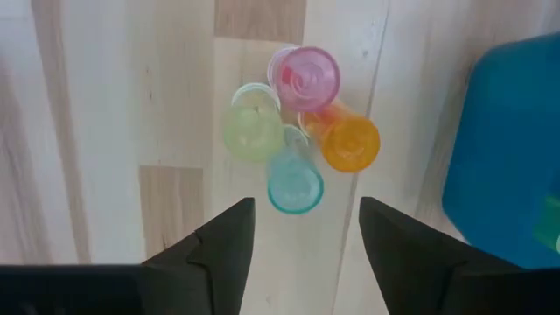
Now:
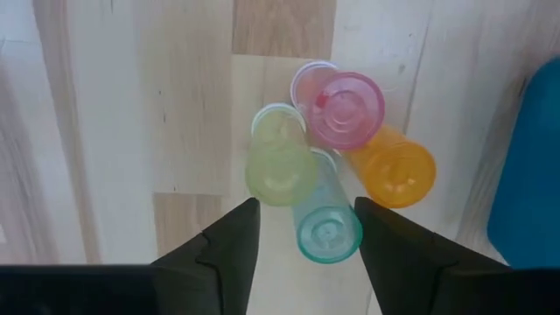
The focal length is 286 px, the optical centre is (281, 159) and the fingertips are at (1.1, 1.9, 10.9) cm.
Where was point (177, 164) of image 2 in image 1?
[162, 138]
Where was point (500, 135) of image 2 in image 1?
[450, 118]
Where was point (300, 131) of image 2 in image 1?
[275, 109]
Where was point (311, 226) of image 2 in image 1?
[280, 179]
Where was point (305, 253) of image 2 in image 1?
[275, 204]
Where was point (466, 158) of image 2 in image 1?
[422, 138]
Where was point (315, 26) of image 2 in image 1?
[289, 15]
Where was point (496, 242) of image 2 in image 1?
[450, 214]
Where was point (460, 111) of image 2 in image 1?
[416, 94]
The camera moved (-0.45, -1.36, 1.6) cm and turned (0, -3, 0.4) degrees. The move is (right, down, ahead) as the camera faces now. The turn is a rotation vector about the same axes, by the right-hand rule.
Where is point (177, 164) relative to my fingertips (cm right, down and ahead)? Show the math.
Match in image 1: (162, 138)
Lens distortion: small
Without the rotation = (162, 138) rotated by (0, 3, -0.4) degrees = (179, 139)
Disparity in y = 139 − 164 = -25 px
Pixels from centre = 139 − 159 = -20 px
Depth = (focal length × move down − pixels from centre × move ahead) ÷ disparity = (286 × (-1.36) − (-20) × 1.6) ÷ (-25) = (-388.96 − (-32)) ÷ (-25) = -356.96 ÷ (-25) = 14.3 cm
Right of the camera = (x − centre x) × depth ÷ focal length = (177 − 281) × 14.3 ÷ 286 = -5.2 cm
Down from the camera = (y − centre y) × depth ÷ focal length = (164 − 159) × 14.3 ÷ 286 = 0.2 cm
Offset = (right, down, depth) − fingertips = (-5.2, 0.2, 14.3) − (1.1, 1.9, 10.9) = (-6.3, -1.7, 3.4) cm
Would closing now pinch that exact spot? no
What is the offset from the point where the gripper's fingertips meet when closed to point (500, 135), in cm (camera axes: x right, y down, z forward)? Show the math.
Match in image 1: (450, 118)
Lens distortion: small
Without the rotation = (450, 118) rotated by (0, 3, -0.4) degrees = (471, 115)
Disparity in x = 471 − 500 = -29 px
Pixels from centre = 471 − 281 = 190 px
Depth = (focal length × move right − pixels from centre × move ahead) ÷ disparity = (286 × (-0.45) − 190 × 1.6) ÷ (-29) = (-128.7 − 304) ÷ (-29) = -432.7 ÷ (-29) = 14.9 cm
Right of the camera = (x − centre x) × depth ÷ focal length = (500 − 281) × 14.9 ÷ 286 = 11.4 cm
Down from the camera = (y − centre y) × depth ÷ focal length = (135 − 159) × 14.9 ÷ 286 = -1.3 cm
Offset = (right, down, depth) − fingertips = (11.4, -1.3, 14.9) − (1.1, 1.9, 10.9) = (10.3, -3.2, 4.0) cm
Would closing now pinch that exact spot? no
